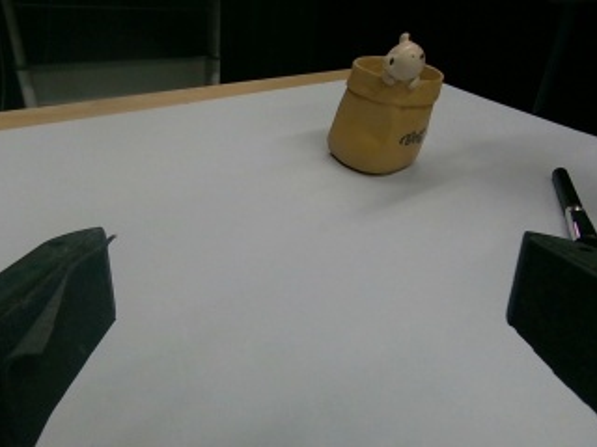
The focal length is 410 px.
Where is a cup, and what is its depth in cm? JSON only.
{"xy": [385, 116], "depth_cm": 30.6}
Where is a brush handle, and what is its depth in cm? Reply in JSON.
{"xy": [571, 211], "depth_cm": 30.1}
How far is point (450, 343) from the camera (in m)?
0.201
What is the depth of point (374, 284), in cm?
23.0
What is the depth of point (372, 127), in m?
0.314
